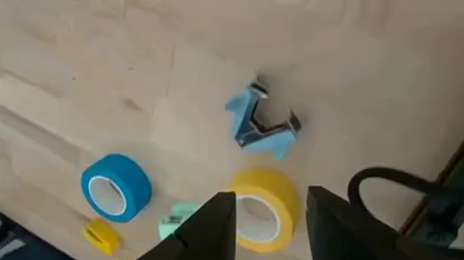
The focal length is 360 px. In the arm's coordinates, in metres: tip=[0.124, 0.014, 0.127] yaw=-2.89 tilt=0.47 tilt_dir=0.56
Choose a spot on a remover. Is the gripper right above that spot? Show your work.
Remover: pixel (260, 128)
Going straight down, the gripper lands at: (350, 75)
Offset right in the image ≈ -0.049 m
Offset up in the image ≈ -0.039 m
Image right, in the arm's axes = (cos(yaw), sin(yaw)) = (cos(-2.89), sin(-2.89)) = (-0.969, -0.249)
Image up, in the arm's axes = (-sin(yaw), cos(yaw)) = (0.249, -0.969)
Move = offset right × image right + offset up × image up = -0.049 × (-0.969, -0.249) + (-0.039) × (0.249, -0.969) = (0.038, 0.050) m
New position = tip + move = (0.124, 0.014) + (0.038, 0.050) = (0.162, 0.064) m
Distance to move = √(0.038² + 0.050²) = 0.063 m
Lined up (within 0.02 m)? 0.063 ≥ 0.02, so no
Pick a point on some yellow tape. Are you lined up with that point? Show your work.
Yellow tape: pixel (260, 215)
Going straight down, the gripper lands at: (350, 75)
Offset right in the image ≈ -0.052 m
Offset up in the image ≈ -0.124 m
Image right, in the arm's axes = (cos(yaw), sin(yaw)) = (cos(-2.89), sin(-2.89)) = (-0.969, -0.249)
Image up, in the arm's axes = (-sin(yaw), cos(yaw)) = (0.249, -0.969)
Move = offset right × image right + offset up × image up = -0.052 × (-0.969, -0.249) + (-0.124) × (0.249, -0.969) = (0.020, 0.133) m
New position = tip + move = (0.124, 0.014) + (0.020, 0.133) = (0.144, 0.147) m
Distance to move = √(0.020² + 0.133²) = 0.134 m
Lined up (within 0.02 m)? 0.134 ≥ 0.02, so no
